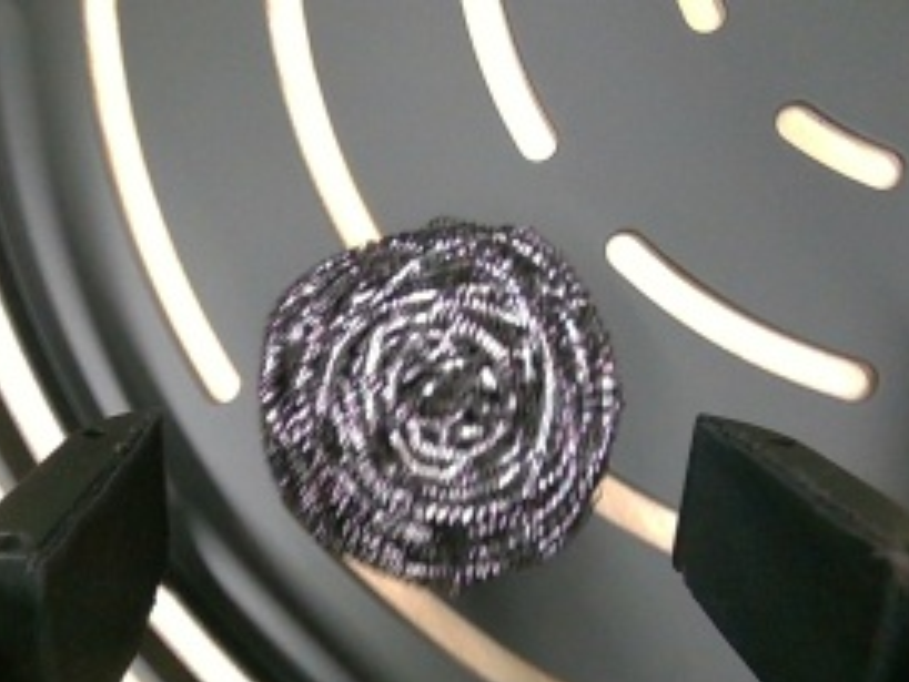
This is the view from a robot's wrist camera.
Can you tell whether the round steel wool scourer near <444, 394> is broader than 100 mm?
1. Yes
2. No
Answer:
2.
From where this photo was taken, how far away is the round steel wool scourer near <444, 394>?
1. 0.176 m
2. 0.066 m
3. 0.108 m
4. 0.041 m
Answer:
3.
